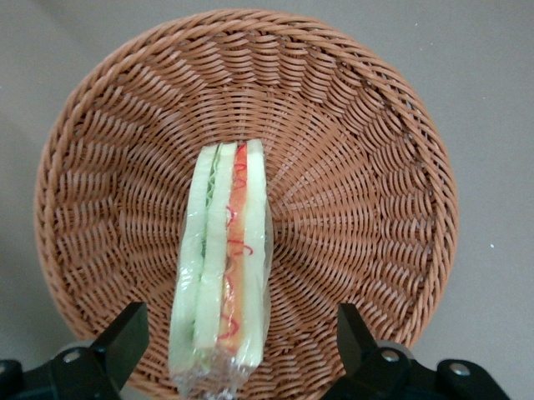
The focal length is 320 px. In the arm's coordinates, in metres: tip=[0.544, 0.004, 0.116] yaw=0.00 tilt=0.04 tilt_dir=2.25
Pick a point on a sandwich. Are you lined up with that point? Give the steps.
Sandwich: pixel (223, 267)
Where the gripper would land: (246, 302)
Offset right in the image ~ -0.013 m
Offset up in the image ~ 0.017 m
Image right, in the arm's axes = (cos(yaw), sin(yaw)) = (cos(0.00), sin(0.00)) = (1.000, 0.000)
Image up, in the arm's axes = (-sin(yaw), cos(yaw)) = (0.000, 1.000)
Move = offset right * image right + offset up * image up = -0.013 * (1.000, 0.000) + 0.017 * (0.000, 1.000) = (-0.013, 0.017) m
Goal = tip + move = (0.544, 0.004) + (-0.013, 0.017) = (0.531, 0.021) m
Length of the move = sqrt((-0.013)**2 + 0.017**2) = 0.021 m
Lined up (within 0.02 m)? 0.021 >= 0.02, so no
